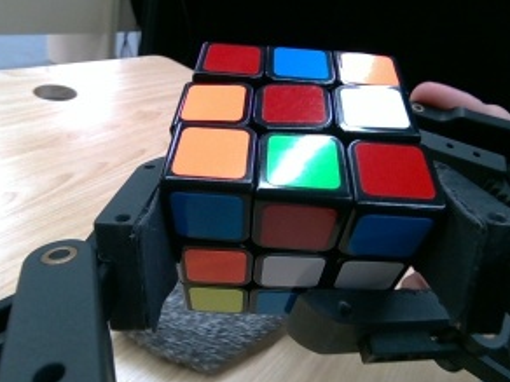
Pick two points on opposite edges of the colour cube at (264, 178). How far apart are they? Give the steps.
Actual size ≈ 5.9 cm
Edges: (163, 175), (437, 184)
Apparent size = √((437 − 163)² + (184 − 175)²) = 274 px
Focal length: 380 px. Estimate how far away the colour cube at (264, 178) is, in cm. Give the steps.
Depth = focal length × actual size ÷ apparent size = 380 × 5.9 ÷ 274 = 8.2 cm
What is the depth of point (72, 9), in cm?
163.7
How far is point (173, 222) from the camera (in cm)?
8.6
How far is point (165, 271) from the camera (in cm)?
8.7
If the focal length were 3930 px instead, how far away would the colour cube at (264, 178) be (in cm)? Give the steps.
Depth = focal length × actual size ÷ apparent size = 3930 × 5.9 ÷ 274 = 84.6 cm
